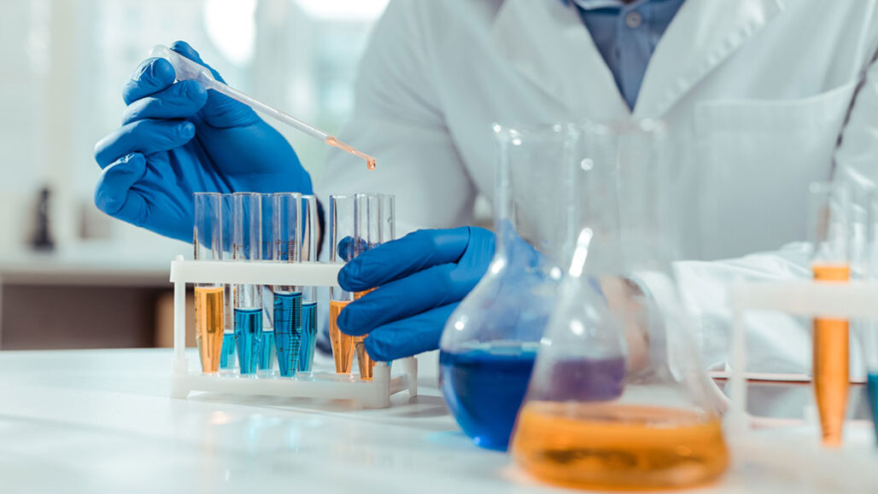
How far from the test tube at (829, 328) is the surface at (658, 91)? Round it.
45 cm
Does the camera see the test tube at (829, 328) from a shorter distance than the blue nitrile glove at (186, 150)? True or false?
True
Determine the distance from the test tube with blue liquid at (287, 292) to the glass pipette at (219, 87). Round it.
16 cm
is the test tube with blue liquid at (287, 292) further away than 50 cm from cam
True or false?
True
distance from camera to the glass pipette at (219, 87)? Round it.
73 cm
Which is further into the scene, the surface at (658, 91) or the surface at (655, 402)?
The surface at (658, 91)
Can you measure the blue nitrile glove at (186, 150) to the surface at (526, 312)? Round it.
36 cm
Camera-to-surface at (876, 156) range? Round it.
87 cm
